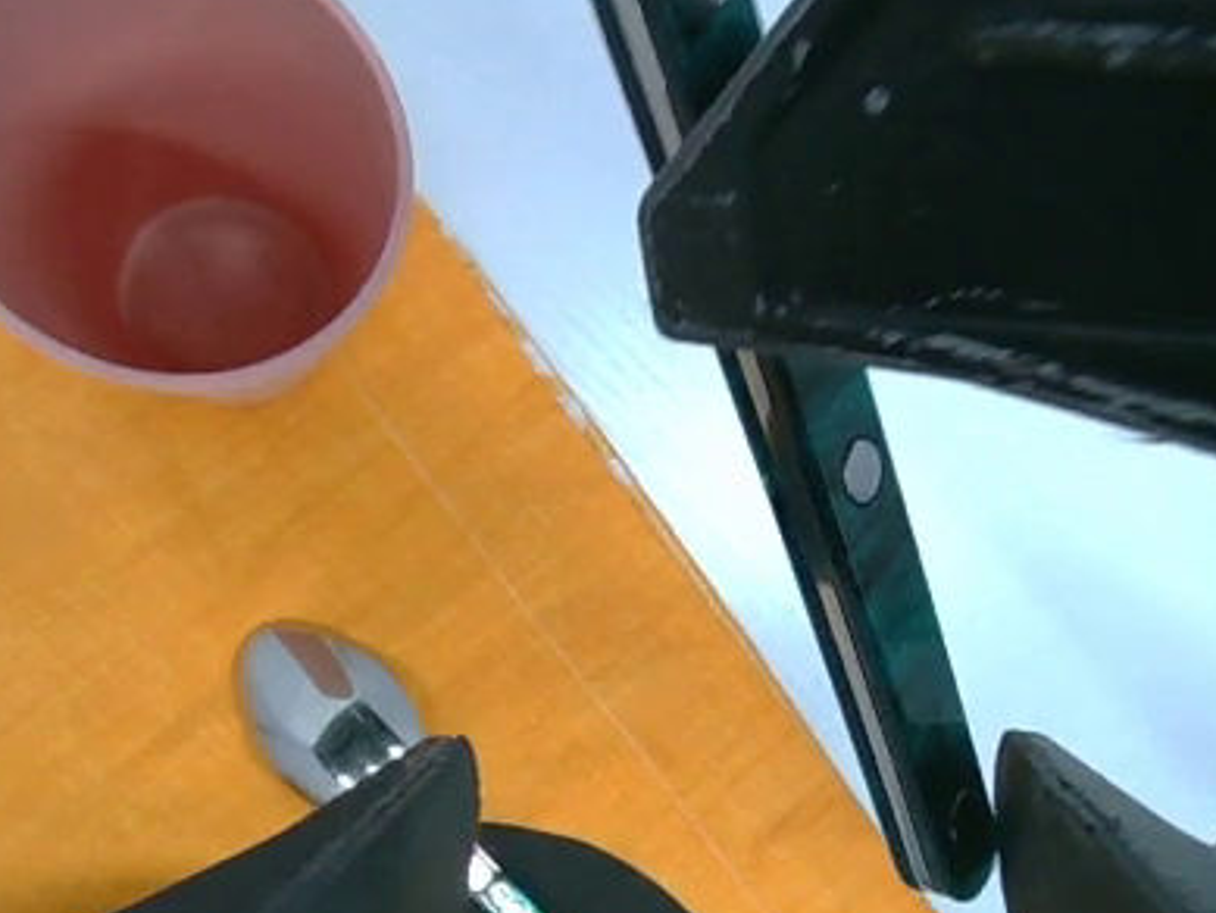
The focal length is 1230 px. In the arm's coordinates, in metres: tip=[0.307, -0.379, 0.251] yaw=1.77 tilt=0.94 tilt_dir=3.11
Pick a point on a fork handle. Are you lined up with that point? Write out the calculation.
Fork handle: at (833, 486)
Going straight down, the gripper lands at: (508, 698)
Error right in the picture ~ 0.001 m
Error up in the picture ~ 0.030 m
Picture right, in the arm's axes = (cos(yaw), sin(yaw)) = (cos(1.77), sin(1.77)) = (-0.198, 0.980)
Picture up, in the arm's axes = (-sin(yaw), cos(yaw)) = (-0.980, -0.198)
Move = error right * picture right + error up * picture up = 0.001 * (-0.198, 0.980) + 0.030 * (-0.980, -0.198) = (-0.030, -0.005) m
Target = tip + move = (0.307, -0.379) + (-0.030, -0.005) = (0.277, -0.384) m
Length of the move = sqrt((-0.030)**2 + (-0.005)**2) = 0.030 m
Lined up (within 0.02 m)? 0.030 >= 0.02, so no
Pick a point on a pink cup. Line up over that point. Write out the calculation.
Pink cup: at (160, 157)
Going straight down, the gripper lands at: (508, 698)
Error right in the picture ~ -0.093 m
Error up in the picture ~ 0.140 m
Picture right, in the arm's axes = (cos(yaw), sin(yaw)) = (cos(1.77), sin(1.77)) = (-0.198, 0.980)
Picture up, in the arm's axes = (-sin(yaw), cos(yaw)) = (-0.980, -0.198)
Move = error right * picture right + error up * picture up = -0.093 * (-0.198, 0.980) + 0.140 * (-0.980, -0.198) = (-0.119, -0.119) m
Target = tip + move = (0.307, -0.379) + (-0.119, -0.119) = (0.188, -0.498) m
Length of the move = sqrt((-0.119)**2 + (-0.119)**2) = 0.168 m
Lined up before moving (within 0.02 m)? 0.168 >= 0.02, so no
